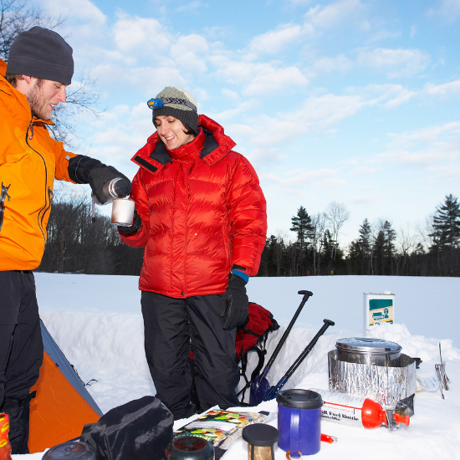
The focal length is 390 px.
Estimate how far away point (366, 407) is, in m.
1.42
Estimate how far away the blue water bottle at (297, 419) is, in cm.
122.5
